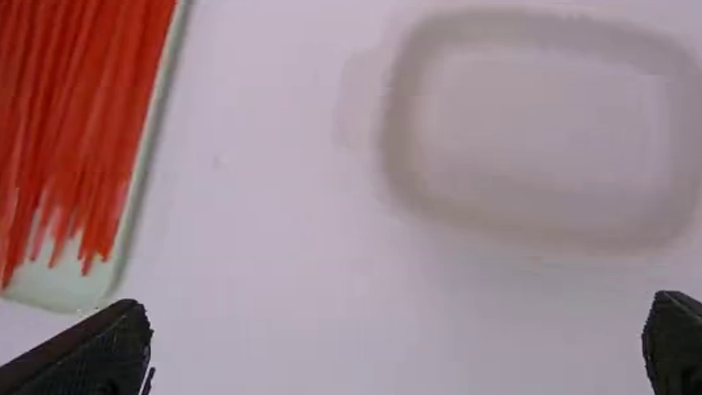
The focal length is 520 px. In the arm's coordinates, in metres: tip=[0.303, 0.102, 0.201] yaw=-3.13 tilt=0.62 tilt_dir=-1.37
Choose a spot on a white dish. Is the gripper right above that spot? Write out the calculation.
White dish: at (540, 31)
Where the gripper would land: (451, 248)
Error right in the image ≈ 0.059 m
Error up in the image ≈ 0.133 m
Image right, in the arm's axes = (cos(yaw), sin(yaw)) = (cos(-3.13), sin(-3.13)) = (-1.000, -0.012)
Image up, in the arm's axes = (-sin(yaw), cos(yaw)) = (0.012, -1.000)
Move = error right × image right + error up × image up = 0.059 × (-1.000, -0.012) + 0.133 × (0.012, -1.000) = (-0.057, -0.134) m
Target = tip + move = (0.303, 0.102) + (-0.057, -0.134) = (0.246, -0.032) m
Distance to move = √((-0.057)² + (-0.134)²) = 0.146 m
Lined up (within 0.02 m)? 0.146 ≥ 0.02, so no
